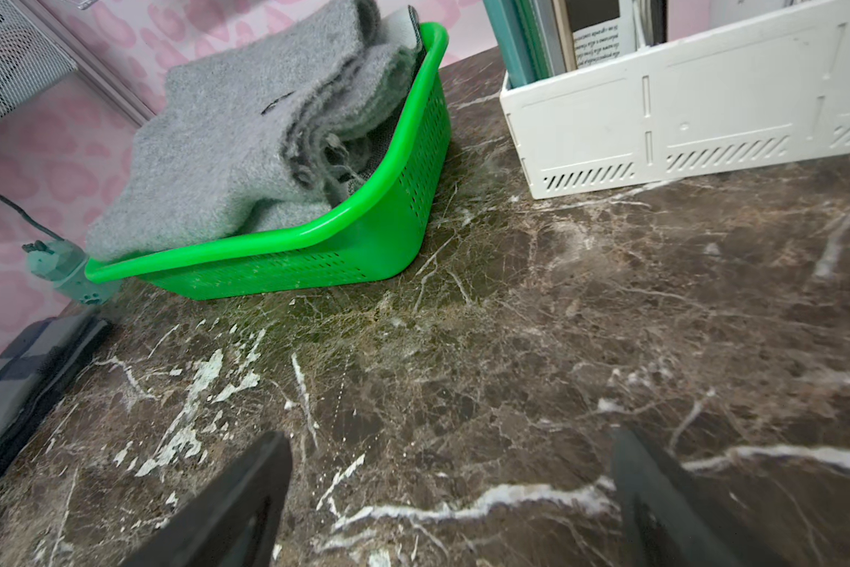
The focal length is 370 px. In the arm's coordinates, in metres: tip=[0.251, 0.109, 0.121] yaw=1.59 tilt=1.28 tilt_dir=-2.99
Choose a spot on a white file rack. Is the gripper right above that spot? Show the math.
White file rack: pixel (845, 72)
Where the gripper would land: (550, 535)
Gap right in the image ~ 0.192 m
Gap up in the image ~ 0.155 m
Image right, in the arm's axes = (cos(yaw), sin(yaw)) = (cos(1.59), sin(1.59)) = (-0.019, 1.000)
Image up, in the arm's axes = (-sin(yaw), cos(yaw)) = (-1.000, -0.019)
Move = gap right * image right + gap up * image up = 0.192 * (-0.019, 1.000) + 0.155 * (-1.000, -0.019) = (-0.159, 0.189) m
New position = tip + move = (0.251, 0.109) + (-0.159, 0.189) = (0.092, 0.298) m
Distance to move = sqrt((-0.159)**2 + 0.189**2) = 0.247 m
Lined up (within 0.02 m)? 0.247 >= 0.02, so no
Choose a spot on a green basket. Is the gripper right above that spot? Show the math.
Green basket: pixel (361, 243)
Where the gripper would land: (550, 535)
Gap right in the image ~ -0.089 m
Gap up in the image ~ 0.152 m
Image right, in the arm's axes = (cos(yaw), sin(yaw)) = (cos(1.59), sin(1.59)) = (-0.019, 1.000)
Image up, in the arm's axes = (-sin(yaw), cos(yaw)) = (-1.000, -0.019)
Move = gap right * image right + gap up * image up = -0.089 * (-0.019, 1.000) + 0.152 * (-1.000, -0.019) = (-0.150, -0.092) m
New position = tip + move = (0.251, 0.109) + (-0.150, -0.092) = (0.101, 0.017) m
Distance to move = sqrt((-0.150)**2 + (-0.092)**2) = 0.176 m
Lined up (within 0.02 m)? 0.176 >= 0.02, so no
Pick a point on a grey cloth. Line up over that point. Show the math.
Grey cloth: pixel (233, 168)
Where the gripper would land: (550, 535)
Gap right in the image ~ -0.129 m
Gap up in the image ~ 0.156 m
Image right, in the arm's axes = (cos(yaw), sin(yaw)) = (cos(1.59), sin(1.59)) = (-0.019, 1.000)
Image up, in the arm's axes = (-sin(yaw), cos(yaw)) = (-1.000, -0.019)
Move = gap right * image right + gap up * image up = -0.129 * (-0.019, 1.000) + 0.156 * (-1.000, -0.019) = (-0.154, -0.132) m
New position = tip + move = (0.251, 0.109) + (-0.154, -0.132) = (0.097, -0.023) m
Distance to move = sqrt((-0.154)**2 + (-0.132)**2) = 0.203 m
Lined up before moving (within 0.02 m)? 0.203 >= 0.02, so no
